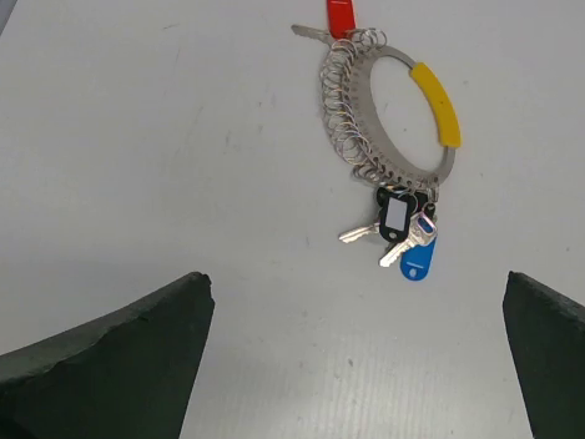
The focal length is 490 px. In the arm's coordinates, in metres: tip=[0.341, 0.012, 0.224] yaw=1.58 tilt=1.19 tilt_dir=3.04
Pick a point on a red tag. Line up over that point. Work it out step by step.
Red tag: pixel (339, 4)
Going straight down, the gripper lands at: (282, 332)
Offset right in the image ≈ 0.032 m
Offset up in the image ≈ 0.271 m
Image right, in the arm's axes = (cos(yaw), sin(yaw)) = (cos(1.58), sin(1.58)) = (-0.009, 1.000)
Image up, in the arm's axes = (-sin(yaw), cos(yaw)) = (-1.000, -0.009)
Move = offset right × image right + offset up × image up = 0.032 × (-0.009, 1.000) + 0.271 × (-1.000, -0.009) = (-0.271, 0.030) m
Target = tip + move = (0.341, 0.012) + (-0.271, 0.030) = (0.070, 0.042) m
Distance to move = √((-0.271)² + 0.030²) = 0.273 m
Already lined up (within 0.02 m)? 0.273 ≥ 0.02, so no
